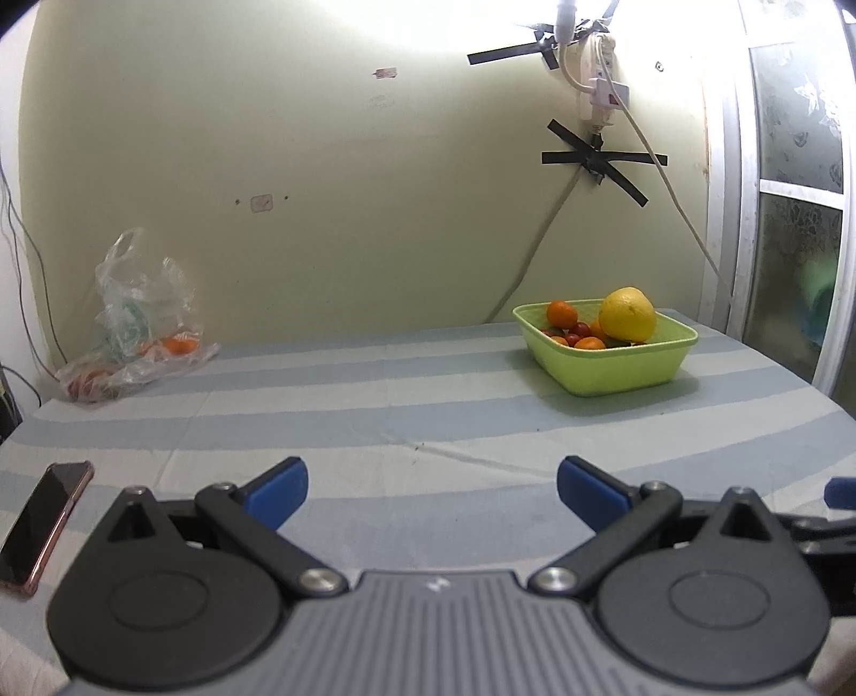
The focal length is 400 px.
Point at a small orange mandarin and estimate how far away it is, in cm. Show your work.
Position in the image: (562, 312)
Endpoints: (545, 313), (578, 317)
Size in the image = √((578 − 545)² + (317 − 313)²) = 33 px
Physical size ≈ 4.0 cm
Distance from the camera = focal length × physical size ÷ size in the image = 400 × 4.0 ÷ 33 = 48.5 cm
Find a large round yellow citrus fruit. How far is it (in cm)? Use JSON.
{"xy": [627, 315], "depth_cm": 37.3}
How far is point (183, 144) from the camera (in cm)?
44.8
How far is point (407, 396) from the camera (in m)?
0.389
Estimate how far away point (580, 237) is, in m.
0.576
